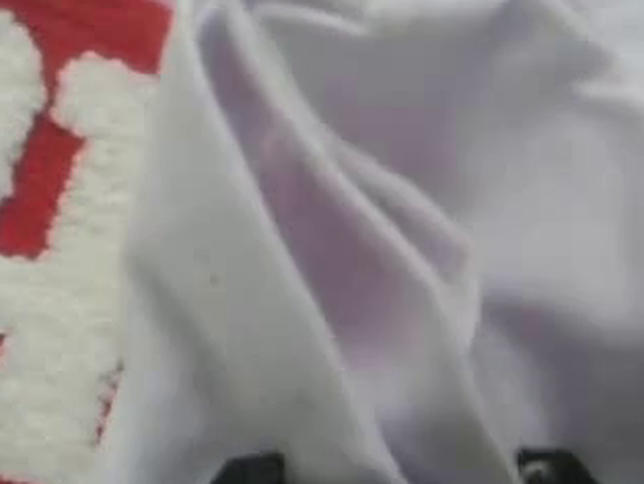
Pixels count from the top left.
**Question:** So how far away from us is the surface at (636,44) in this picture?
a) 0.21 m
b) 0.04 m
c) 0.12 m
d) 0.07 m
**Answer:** c

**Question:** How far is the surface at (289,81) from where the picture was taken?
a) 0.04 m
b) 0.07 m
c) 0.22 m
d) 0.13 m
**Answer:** d

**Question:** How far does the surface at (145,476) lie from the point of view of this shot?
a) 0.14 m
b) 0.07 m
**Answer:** a

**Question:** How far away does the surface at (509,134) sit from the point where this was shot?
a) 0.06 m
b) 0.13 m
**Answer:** b

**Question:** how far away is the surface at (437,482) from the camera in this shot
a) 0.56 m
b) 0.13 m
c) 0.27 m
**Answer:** b

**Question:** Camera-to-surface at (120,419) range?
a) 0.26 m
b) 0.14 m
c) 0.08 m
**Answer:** b

